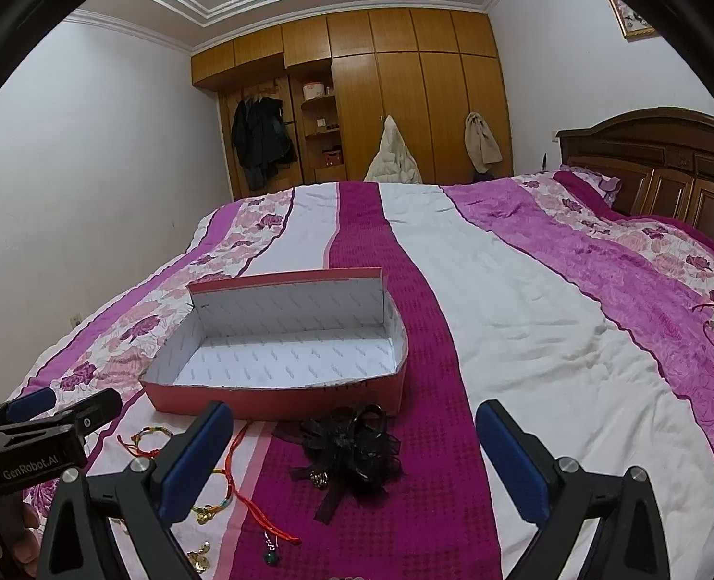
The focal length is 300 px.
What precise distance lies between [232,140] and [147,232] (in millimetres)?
1622

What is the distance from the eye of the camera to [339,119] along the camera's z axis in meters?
2.302

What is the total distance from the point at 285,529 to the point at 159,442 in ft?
0.547

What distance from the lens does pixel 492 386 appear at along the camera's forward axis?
0.253m

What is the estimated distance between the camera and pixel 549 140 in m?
1.662

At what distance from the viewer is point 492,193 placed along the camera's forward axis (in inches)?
44.92

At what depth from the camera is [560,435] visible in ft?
0.597

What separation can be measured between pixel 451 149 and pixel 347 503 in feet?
9.069

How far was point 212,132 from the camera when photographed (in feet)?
8.640

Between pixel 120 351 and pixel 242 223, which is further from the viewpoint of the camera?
pixel 242 223

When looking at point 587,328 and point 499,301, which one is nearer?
point 587,328

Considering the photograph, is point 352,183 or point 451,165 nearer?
point 352,183

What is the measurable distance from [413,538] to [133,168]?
8.007 ft

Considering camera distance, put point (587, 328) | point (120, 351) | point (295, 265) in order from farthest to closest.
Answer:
point (295, 265) → point (120, 351) → point (587, 328)

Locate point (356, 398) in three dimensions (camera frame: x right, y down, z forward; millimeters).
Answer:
(0, 90, 235)

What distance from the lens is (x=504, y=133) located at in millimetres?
2249

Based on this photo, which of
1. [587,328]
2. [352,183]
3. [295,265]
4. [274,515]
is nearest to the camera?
[274,515]

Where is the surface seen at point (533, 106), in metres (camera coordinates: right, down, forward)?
(1.422, -1.537, 1.740)

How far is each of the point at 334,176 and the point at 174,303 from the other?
2435mm

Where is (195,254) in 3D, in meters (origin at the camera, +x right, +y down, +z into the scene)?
(-0.574, -0.138, 0.940)

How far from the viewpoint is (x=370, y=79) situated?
213.7 centimetres

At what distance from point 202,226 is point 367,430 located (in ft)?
4.243

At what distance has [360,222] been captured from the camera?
1052 mm
